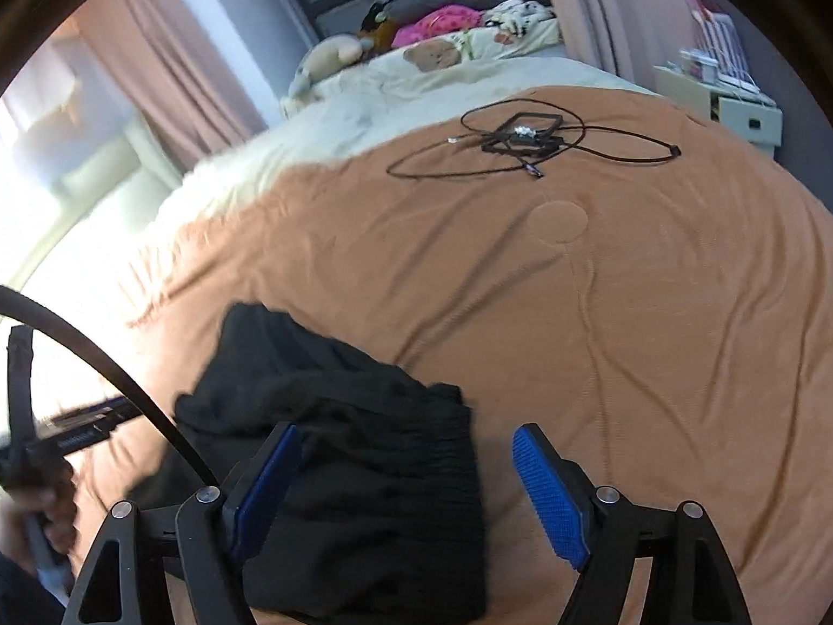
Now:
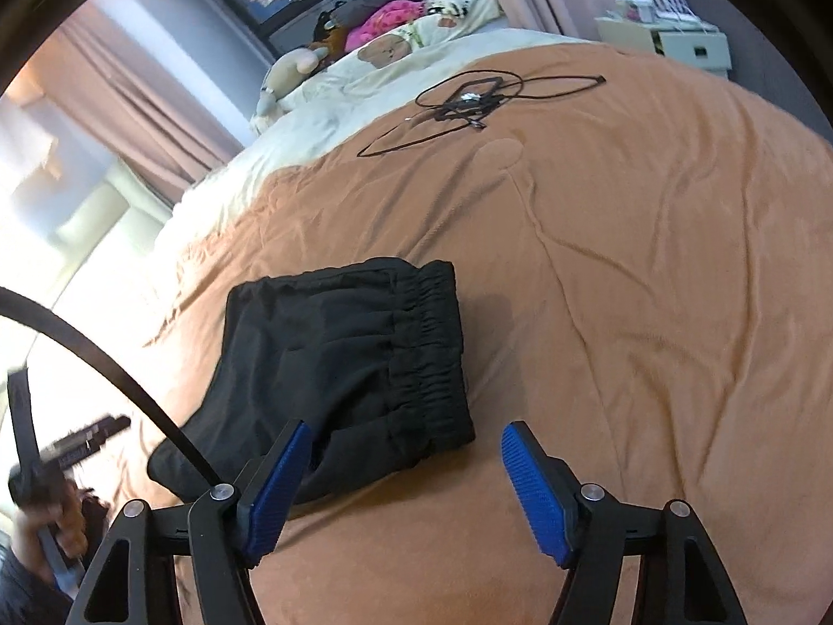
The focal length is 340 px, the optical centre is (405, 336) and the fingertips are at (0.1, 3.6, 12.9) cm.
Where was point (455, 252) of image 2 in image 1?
[491, 342]
